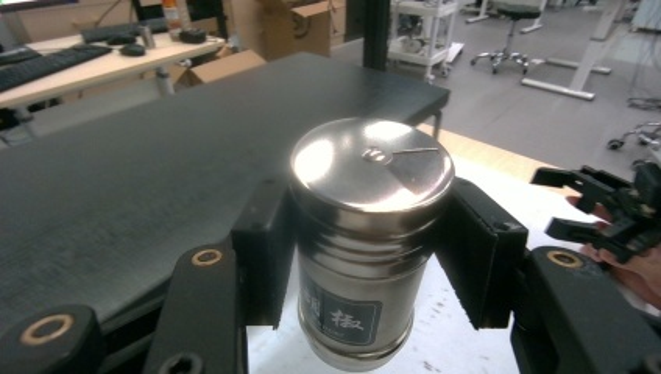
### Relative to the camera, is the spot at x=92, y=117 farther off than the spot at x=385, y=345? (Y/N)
Y

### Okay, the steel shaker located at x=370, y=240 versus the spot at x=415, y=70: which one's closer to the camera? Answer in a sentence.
Between the steel shaker located at x=370, y=240 and the spot at x=415, y=70, the one closer to the camera is the steel shaker located at x=370, y=240.

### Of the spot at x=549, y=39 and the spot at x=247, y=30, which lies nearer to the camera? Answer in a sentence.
Measured from the camera, the closer of the spot at x=549, y=39 and the spot at x=247, y=30 is the spot at x=247, y=30.

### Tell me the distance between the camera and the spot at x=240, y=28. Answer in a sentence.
In this image, the depth of the spot at x=240, y=28 is roughly 2.61 metres.

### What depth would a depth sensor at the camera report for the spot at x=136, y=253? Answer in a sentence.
From the viewpoint of this photo, the spot at x=136, y=253 is 0.16 metres away.

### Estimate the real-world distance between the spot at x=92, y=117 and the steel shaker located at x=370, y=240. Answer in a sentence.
Going straight from the spot at x=92, y=117 to the steel shaker located at x=370, y=240 covers 1.78 metres.

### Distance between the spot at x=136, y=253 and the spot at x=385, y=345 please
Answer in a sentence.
Measured in 3D, the distance from the spot at x=136, y=253 to the spot at x=385, y=345 is 0.13 metres.

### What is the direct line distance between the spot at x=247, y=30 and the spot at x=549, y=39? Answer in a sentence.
A straight line from the spot at x=247, y=30 to the spot at x=549, y=39 would be 3.12 metres long.

